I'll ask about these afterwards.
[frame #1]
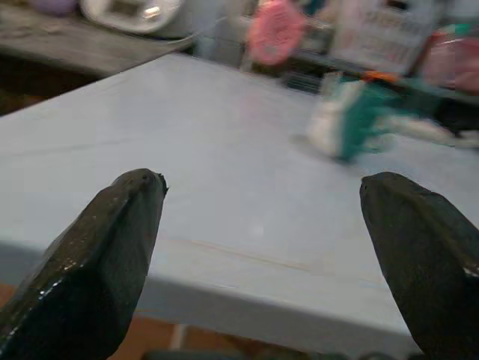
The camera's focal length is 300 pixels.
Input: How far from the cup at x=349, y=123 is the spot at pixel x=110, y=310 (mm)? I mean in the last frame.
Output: 345 millimeters
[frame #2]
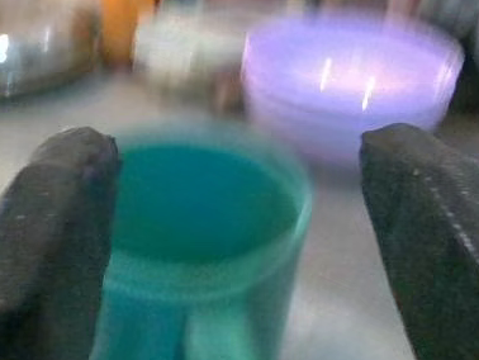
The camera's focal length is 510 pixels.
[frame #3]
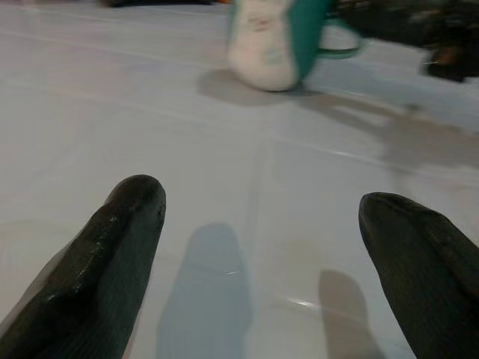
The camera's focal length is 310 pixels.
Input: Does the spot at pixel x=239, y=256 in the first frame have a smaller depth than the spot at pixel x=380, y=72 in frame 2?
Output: yes
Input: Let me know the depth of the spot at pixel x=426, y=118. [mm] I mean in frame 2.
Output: 289 millimeters
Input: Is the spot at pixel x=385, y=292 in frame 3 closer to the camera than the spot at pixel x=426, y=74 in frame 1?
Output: yes
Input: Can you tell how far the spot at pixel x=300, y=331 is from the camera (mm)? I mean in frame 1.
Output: 178 millimeters
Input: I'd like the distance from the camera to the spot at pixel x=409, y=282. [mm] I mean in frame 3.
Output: 76 millimeters
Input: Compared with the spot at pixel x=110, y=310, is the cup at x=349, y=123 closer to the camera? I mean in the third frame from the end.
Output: no
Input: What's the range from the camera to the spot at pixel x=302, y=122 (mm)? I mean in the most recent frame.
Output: 202 millimeters
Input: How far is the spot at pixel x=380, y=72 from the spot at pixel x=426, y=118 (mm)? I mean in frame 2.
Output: 65 millimeters
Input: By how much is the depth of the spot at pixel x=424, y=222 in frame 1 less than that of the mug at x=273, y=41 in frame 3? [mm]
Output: 146 millimeters
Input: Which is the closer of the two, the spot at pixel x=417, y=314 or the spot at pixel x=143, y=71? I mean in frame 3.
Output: the spot at pixel x=417, y=314
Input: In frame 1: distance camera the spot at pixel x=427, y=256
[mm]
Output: 68 millimeters
